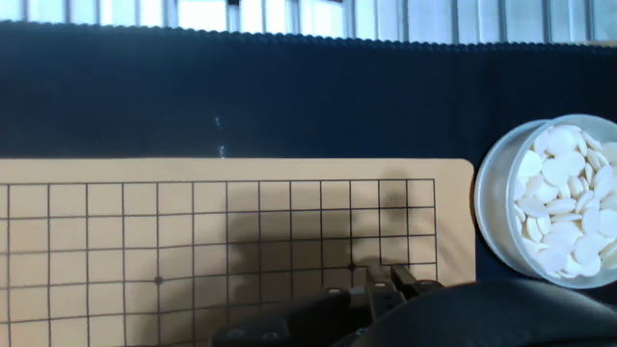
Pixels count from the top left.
How far away does the spot at x=576, y=72 sit from the point where this was shot?
a) 15.1 inches
b) 29.8 inches

a) 15.1 inches

Could you work out the distance between the spot at x=576, y=72 and the spot at x=458, y=19?
a) 4.6 inches
b) 8.7 inches
c) 16.5 inches
d) 31.3 inches

a) 4.6 inches

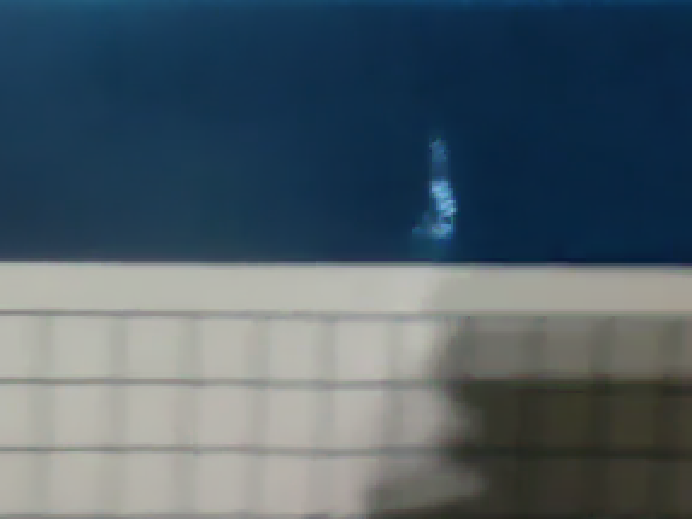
How far away does the spot at x=553, y=124 sit from the point where this was shot?
a) 67.5 inches
b) 24.3 inches
c) 40.5 inches
d) 14.5 inches

d) 14.5 inches

Could you work out the distance between the spot at x=208, y=503 and the spot at x=227, y=290?
a) 2.8 inches
b) 0.7 inches
c) 0.4 inches
d) 1.4 inches

a) 2.8 inches

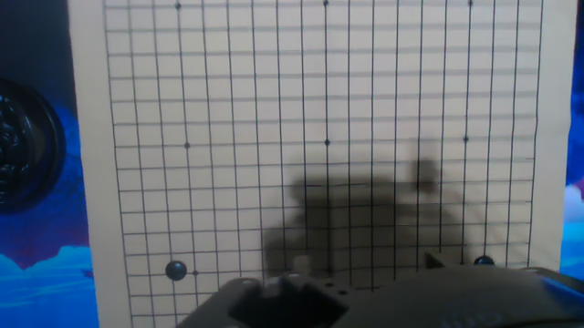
How far away does the spot at x=338, y=207 sit from the point where this was shot?
a) 5.9 inches
b) 16.8 inches
c) 28.5 inches
d) 10.0 inches

b) 16.8 inches

Could you work out the distance between the spot at x=179, y=240 and the spot at x=494, y=177?
a) 105.3 inches
b) 52.5 inches
c) 13.1 inches
d) 26.2 inches

c) 13.1 inches

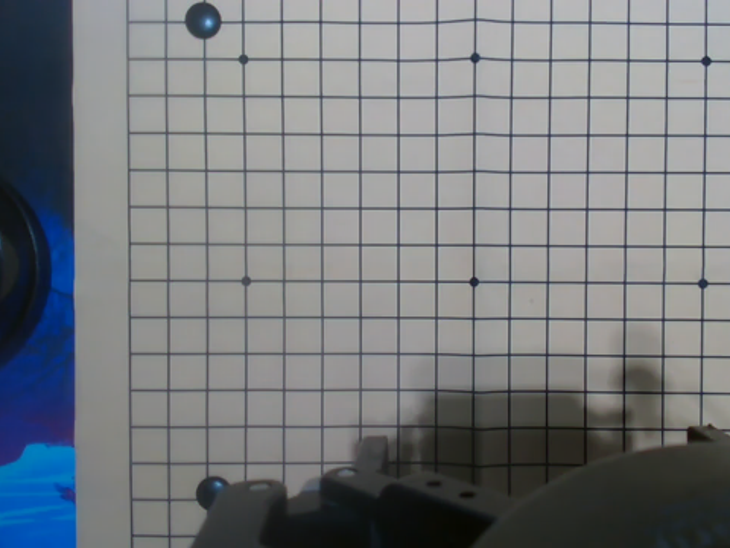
How far away does the spot at x=283, y=328 sit from the point where this was shot?
a) 8.0 inches
b) 17.0 inches

b) 17.0 inches

Could you work out the distance between the spot at x=669, y=99 and the spot at x=379, y=125?
a) 7.0 inches
b) 3.3 inches

a) 7.0 inches

